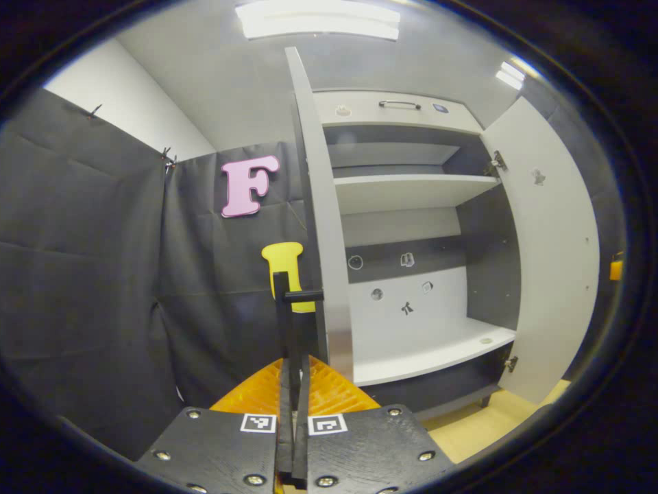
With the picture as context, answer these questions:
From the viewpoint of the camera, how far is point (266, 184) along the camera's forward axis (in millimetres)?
479

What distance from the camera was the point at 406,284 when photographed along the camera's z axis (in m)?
0.371

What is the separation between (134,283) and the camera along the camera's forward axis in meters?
0.316

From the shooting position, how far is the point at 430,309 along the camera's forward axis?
0.361 metres

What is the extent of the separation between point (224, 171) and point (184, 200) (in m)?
0.130

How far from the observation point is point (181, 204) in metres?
0.432

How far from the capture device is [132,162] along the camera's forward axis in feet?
1.077

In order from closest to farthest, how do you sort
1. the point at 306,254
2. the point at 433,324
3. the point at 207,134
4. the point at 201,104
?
the point at 433,324 < the point at 306,254 < the point at 201,104 < the point at 207,134

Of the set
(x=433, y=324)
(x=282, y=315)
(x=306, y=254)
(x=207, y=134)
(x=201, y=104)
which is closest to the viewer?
(x=282, y=315)

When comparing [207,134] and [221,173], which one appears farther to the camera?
[207,134]

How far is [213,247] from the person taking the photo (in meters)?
0.431

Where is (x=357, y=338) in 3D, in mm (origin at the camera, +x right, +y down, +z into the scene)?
(55, 181, 353)

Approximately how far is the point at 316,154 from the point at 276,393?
155 millimetres

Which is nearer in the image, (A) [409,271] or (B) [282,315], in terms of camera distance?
(B) [282,315]

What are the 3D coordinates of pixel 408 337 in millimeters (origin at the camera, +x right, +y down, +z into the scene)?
(145, 178, 339)

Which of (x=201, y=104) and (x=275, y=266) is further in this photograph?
(x=201, y=104)

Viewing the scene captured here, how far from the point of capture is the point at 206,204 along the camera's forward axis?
446 mm

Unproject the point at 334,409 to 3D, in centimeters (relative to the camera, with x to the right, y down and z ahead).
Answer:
(0.6, 7.6, 6.7)

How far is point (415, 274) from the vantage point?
0.374 meters

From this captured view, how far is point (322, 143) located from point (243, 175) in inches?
16.40

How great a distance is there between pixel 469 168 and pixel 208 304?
0.596m

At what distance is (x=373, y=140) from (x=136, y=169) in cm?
53.0

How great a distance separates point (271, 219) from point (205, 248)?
166 millimetres
